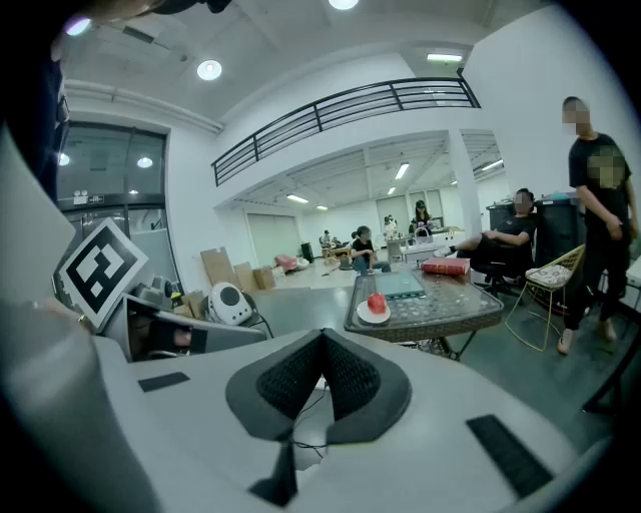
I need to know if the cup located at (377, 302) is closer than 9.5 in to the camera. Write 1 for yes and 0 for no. 0
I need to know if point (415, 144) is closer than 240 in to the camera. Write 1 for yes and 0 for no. 1
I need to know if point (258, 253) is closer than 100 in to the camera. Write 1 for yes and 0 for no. 0
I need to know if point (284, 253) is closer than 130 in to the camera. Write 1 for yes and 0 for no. 0
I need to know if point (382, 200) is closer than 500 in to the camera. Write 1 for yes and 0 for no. 1
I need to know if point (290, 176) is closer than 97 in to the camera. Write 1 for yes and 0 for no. 0
